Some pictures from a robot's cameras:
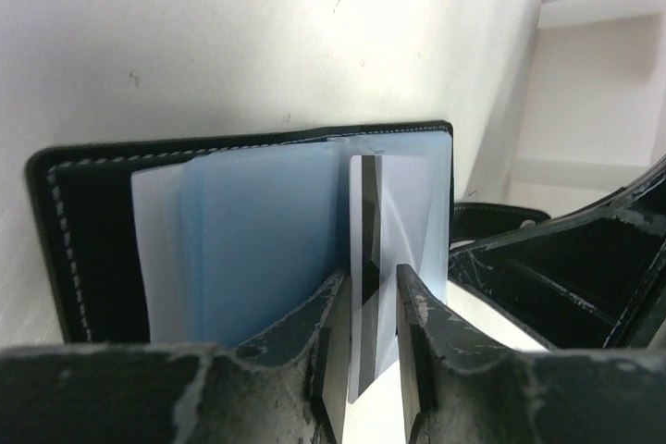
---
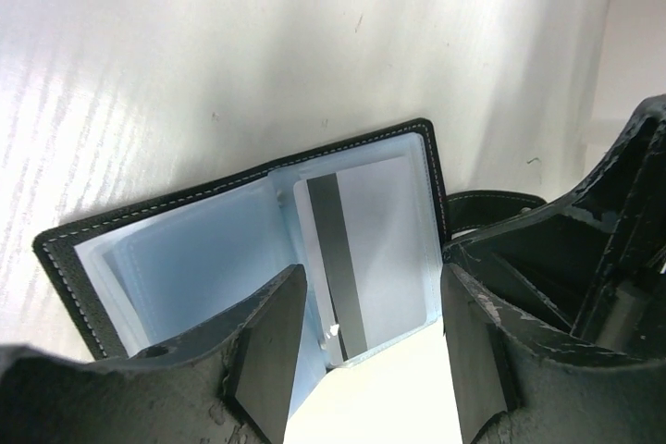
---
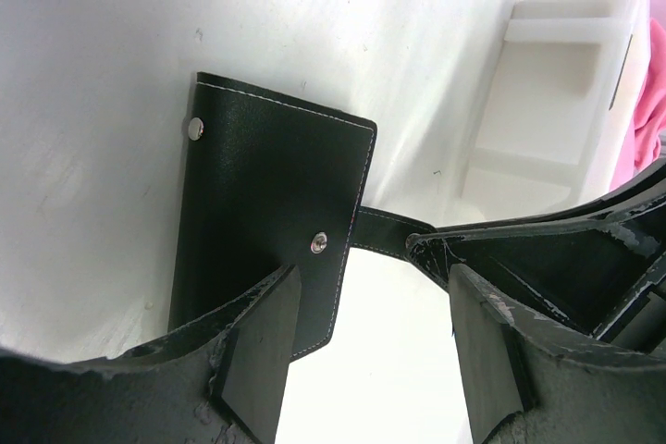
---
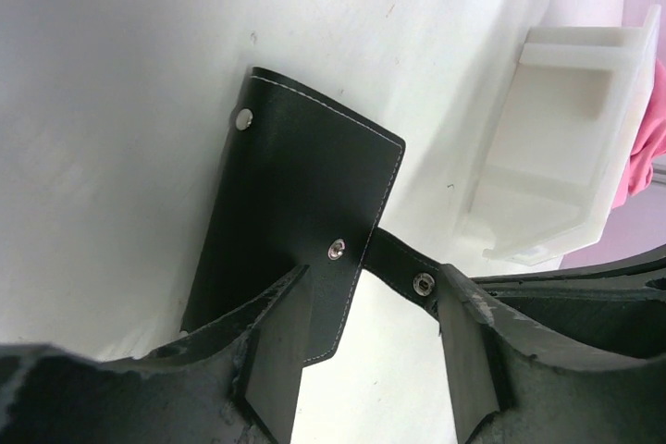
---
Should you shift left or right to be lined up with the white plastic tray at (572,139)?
Right

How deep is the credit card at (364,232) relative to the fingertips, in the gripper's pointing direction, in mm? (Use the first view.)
5 mm

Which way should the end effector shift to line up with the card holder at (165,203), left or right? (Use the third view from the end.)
Left

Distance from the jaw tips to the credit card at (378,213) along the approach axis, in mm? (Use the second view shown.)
35 mm

